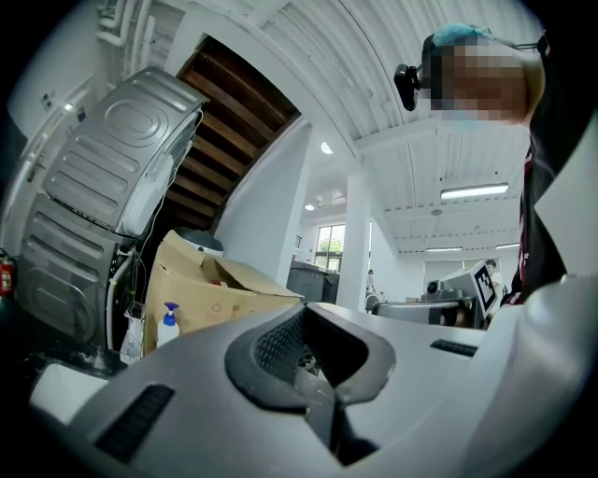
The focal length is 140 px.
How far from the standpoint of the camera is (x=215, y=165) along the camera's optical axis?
4.970ft

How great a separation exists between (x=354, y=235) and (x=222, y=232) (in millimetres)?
1721

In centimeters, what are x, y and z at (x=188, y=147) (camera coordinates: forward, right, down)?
(80.9, -86.2, -69.2)

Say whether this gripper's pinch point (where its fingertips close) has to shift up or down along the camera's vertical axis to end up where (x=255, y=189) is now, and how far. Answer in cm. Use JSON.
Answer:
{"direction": "up", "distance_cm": 61.0}

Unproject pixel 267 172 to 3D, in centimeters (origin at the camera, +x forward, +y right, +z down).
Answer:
(152.6, -37.4, -75.6)

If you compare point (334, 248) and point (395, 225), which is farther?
point (334, 248)

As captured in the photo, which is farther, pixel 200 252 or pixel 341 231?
pixel 341 231

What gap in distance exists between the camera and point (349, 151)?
1465 millimetres

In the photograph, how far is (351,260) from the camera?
144.8cm

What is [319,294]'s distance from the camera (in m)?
1.325

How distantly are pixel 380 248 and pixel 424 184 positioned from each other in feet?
14.670

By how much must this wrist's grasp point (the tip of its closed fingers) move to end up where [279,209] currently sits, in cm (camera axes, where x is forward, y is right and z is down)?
(94.8, -16.2, -26.6)

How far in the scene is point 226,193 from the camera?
5.776 ft

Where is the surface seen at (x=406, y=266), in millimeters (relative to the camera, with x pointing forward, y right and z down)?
(4924, 4391, 1206)

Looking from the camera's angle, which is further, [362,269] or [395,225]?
[395,225]

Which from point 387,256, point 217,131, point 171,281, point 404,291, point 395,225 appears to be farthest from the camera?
point 387,256

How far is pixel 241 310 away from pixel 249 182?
5.935 feet

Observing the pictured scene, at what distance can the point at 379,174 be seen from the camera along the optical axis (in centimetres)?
200.8

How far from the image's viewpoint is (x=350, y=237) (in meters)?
1.547

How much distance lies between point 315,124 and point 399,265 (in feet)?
19.860

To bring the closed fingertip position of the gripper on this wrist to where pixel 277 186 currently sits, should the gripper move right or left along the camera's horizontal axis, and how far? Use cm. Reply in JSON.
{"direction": "left", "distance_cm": 21.6}

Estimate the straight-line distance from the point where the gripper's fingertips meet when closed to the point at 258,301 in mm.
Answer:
417

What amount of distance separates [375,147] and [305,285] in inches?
68.59

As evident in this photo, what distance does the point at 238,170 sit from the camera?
156.1cm

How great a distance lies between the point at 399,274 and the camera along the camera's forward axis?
16.447ft

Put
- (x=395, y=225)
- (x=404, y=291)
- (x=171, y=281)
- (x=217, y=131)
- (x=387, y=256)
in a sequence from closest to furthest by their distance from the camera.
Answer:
(x=171, y=281) → (x=217, y=131) → (x=395, y=225) → (x=404, y=291) → (x=387, y=256)

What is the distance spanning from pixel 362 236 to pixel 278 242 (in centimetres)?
98.1
